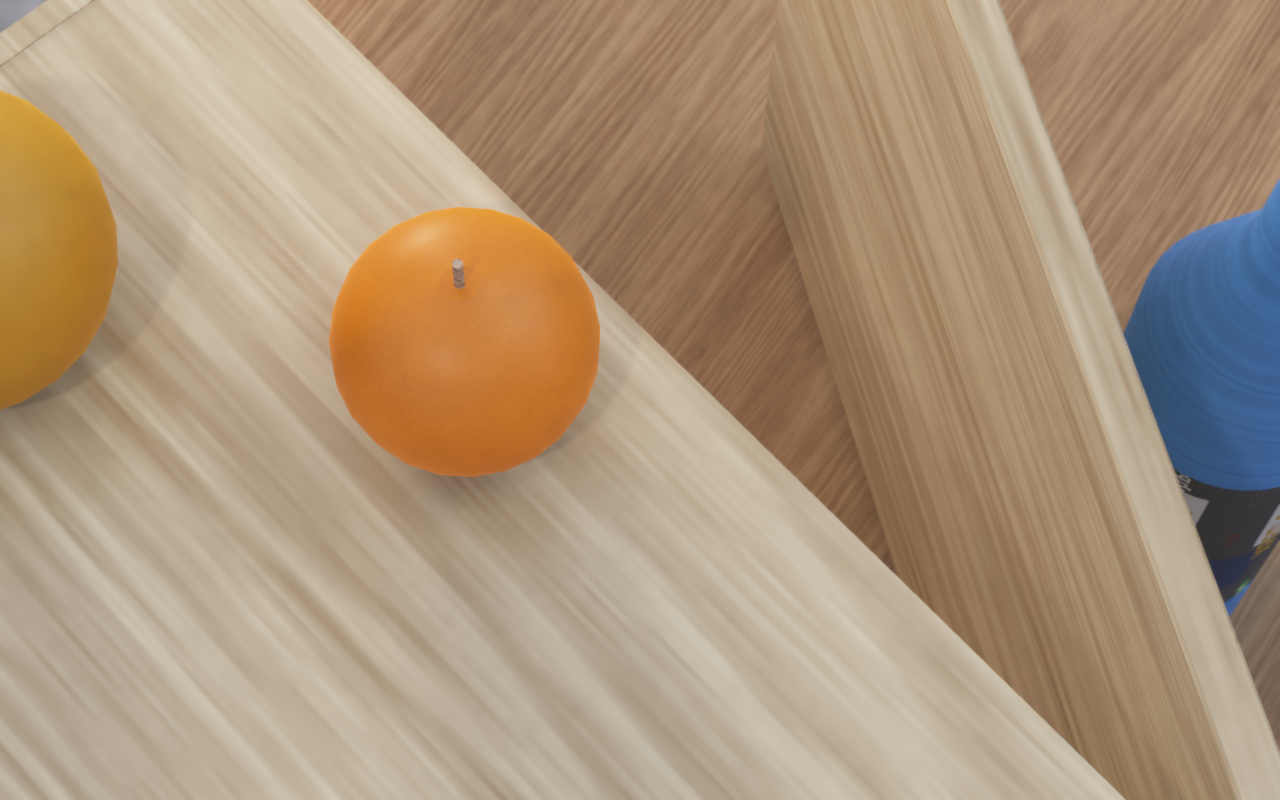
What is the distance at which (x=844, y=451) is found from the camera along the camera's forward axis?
0.969 m

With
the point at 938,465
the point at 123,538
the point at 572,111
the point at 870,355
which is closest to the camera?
the point at 123,538

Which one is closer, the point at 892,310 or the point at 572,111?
the point at 892,310

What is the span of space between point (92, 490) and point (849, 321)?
360mm

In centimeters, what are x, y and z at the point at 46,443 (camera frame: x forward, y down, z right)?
(64.8, 1.1, -14.9)

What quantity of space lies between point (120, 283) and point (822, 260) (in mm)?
349

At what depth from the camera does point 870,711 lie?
62.1 cm

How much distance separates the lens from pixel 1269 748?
2.031 ft

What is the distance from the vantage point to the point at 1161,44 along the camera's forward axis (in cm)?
104.7

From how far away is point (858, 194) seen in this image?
0.869 meters

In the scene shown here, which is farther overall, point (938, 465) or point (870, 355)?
point (870, 355)

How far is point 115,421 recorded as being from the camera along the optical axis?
65.0 centimetres

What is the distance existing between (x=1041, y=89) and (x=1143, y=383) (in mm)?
277

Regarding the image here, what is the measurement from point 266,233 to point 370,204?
2.8cm

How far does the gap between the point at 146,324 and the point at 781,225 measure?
1.295ft

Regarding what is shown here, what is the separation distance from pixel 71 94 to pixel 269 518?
0.136 m

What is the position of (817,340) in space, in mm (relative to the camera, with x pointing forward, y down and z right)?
(988, -23, 68)

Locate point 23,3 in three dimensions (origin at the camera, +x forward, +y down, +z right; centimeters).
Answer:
(96.0, -14.7, -22.9)

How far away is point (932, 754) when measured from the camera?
61.7 cm

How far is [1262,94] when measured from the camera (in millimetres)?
1038

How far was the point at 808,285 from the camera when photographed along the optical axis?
988mm

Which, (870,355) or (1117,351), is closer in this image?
(1117,351)

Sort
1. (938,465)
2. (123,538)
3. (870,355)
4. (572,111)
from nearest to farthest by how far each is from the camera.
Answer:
(123,538) → (938,465) → (870,355) → (572,111)
